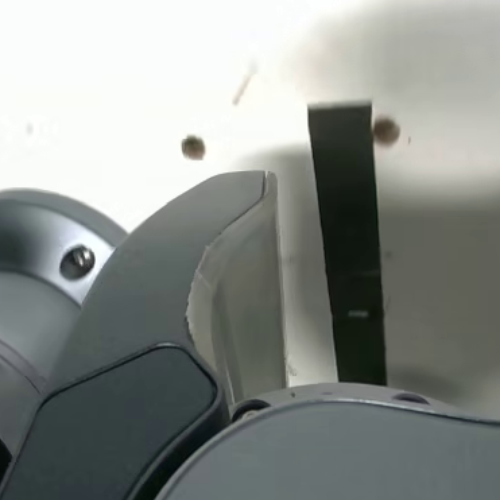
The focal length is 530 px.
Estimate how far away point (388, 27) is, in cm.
15.1
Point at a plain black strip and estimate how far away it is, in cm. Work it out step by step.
Pixel: (342, 140)
Opposite edges: (324, 247), (378, 243)
Size in pixels = sqrt((378 - 324)^2 + (247 - 243)^2) = 54 px
Actual size: about 1.9 cm
Distance from the camera = focal length * actual size / size in pixels = 530 * 1.9 / 54 = 18.6 cm
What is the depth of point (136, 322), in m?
0.08
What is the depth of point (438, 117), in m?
0.16
